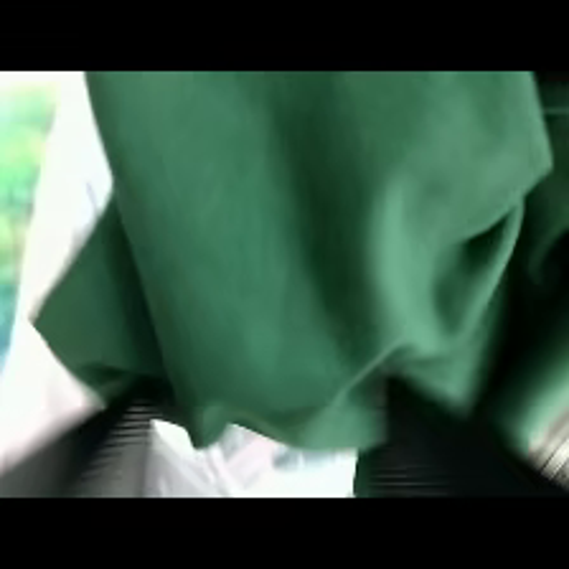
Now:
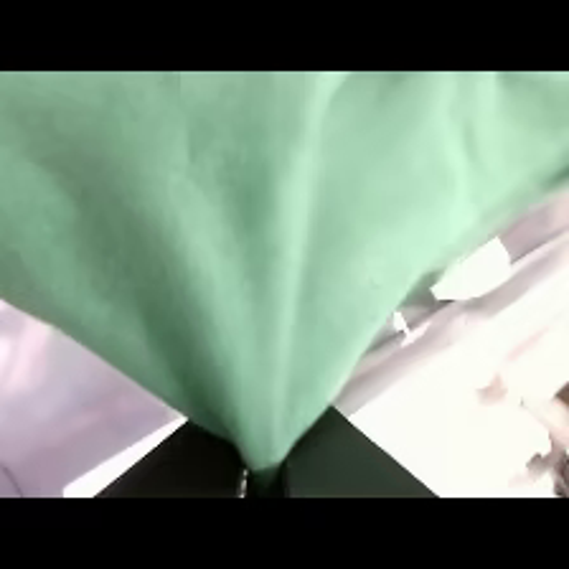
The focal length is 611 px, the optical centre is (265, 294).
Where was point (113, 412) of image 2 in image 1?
out of view
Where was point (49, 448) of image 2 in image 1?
out of view
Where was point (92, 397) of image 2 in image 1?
out of view
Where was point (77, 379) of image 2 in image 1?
out of view
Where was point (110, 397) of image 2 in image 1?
out of view
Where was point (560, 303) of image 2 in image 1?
out of view
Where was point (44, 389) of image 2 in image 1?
out of view
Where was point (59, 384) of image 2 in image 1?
out of view
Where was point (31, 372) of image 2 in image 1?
out of view
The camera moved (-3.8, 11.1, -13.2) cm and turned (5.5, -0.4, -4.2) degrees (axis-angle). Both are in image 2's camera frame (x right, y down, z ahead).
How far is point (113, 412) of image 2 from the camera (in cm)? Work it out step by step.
In image 1: out of view, so can't triangulate
Estimated depth ~ 34.1 cm
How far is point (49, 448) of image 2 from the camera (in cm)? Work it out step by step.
In image 1: out of view, so can't triangulate
Estimated depth ~ 32.6 cm
